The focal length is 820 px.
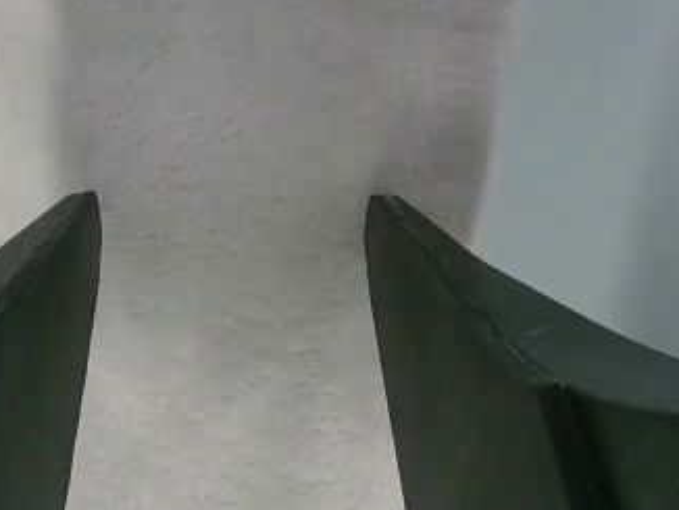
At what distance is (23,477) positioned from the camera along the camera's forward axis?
0.332 feet

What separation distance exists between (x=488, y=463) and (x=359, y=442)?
0.089m

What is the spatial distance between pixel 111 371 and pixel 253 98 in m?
0.066

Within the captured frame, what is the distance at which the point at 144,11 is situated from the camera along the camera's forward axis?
13.8 centimetres

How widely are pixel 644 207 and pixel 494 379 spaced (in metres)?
0.089

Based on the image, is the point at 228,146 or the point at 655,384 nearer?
the point at 655,384

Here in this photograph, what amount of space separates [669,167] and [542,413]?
0.099 m

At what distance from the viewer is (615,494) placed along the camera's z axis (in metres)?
0.062

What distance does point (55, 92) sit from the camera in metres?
0.144

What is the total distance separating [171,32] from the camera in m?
0.140

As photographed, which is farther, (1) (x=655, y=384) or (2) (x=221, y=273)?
(2) (x=221, y=273)

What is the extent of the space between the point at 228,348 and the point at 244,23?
0.215 ft

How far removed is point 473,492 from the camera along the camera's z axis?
9.5cm

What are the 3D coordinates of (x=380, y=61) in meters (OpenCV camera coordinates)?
(0.007, -0.035, 0.145)

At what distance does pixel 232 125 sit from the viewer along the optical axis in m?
0.146

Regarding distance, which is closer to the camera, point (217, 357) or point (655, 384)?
point (655, 384)

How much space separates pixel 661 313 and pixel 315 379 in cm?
6.9

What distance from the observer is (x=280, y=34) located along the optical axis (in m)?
0.141

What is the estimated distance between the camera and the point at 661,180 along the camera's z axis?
160 mm

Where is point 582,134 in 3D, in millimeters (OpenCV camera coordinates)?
(45, -23, 156)

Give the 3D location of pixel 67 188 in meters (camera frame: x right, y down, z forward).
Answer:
(-0.052, -0.013, 0.151)
